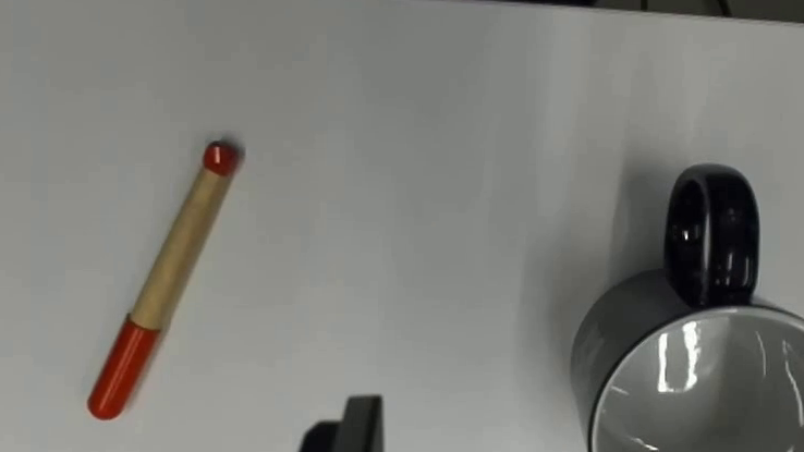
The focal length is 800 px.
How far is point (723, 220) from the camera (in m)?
0.26
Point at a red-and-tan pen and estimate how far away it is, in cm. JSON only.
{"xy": [174, 261], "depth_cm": 34.2}
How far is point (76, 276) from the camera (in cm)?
35.8
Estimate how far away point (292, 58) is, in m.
0.33
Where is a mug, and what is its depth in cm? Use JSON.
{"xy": [707, 376], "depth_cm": 33.5}
